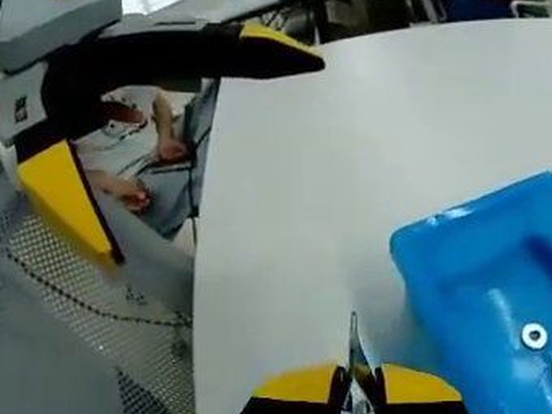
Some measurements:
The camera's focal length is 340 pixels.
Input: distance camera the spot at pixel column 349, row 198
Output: about 10.5in
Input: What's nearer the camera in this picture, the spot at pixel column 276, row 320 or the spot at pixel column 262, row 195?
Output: the spot at pixel column 276, row 320
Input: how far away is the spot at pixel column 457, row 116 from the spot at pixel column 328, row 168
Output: about 6.0in
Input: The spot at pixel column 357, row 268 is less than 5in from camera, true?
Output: no
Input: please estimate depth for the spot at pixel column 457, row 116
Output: about 12.4in
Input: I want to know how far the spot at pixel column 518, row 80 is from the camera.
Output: about 13.6in
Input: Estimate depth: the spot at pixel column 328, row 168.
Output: about 12.0in
